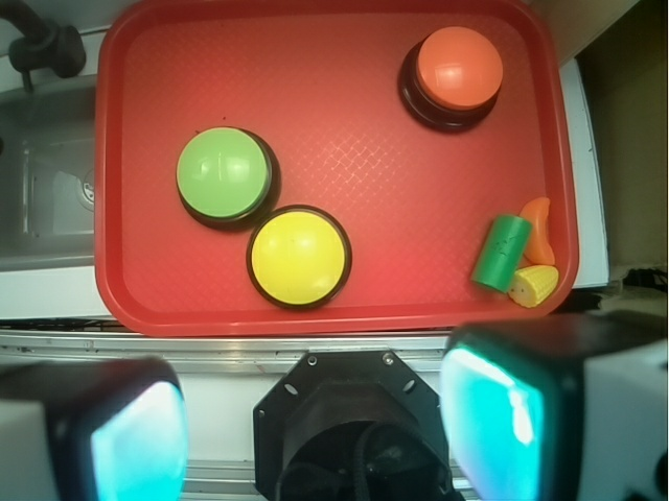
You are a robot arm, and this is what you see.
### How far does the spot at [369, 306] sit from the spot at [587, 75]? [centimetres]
31.5

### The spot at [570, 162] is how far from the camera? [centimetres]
28.3

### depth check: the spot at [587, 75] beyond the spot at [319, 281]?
Yes

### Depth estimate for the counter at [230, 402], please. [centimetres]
28.7

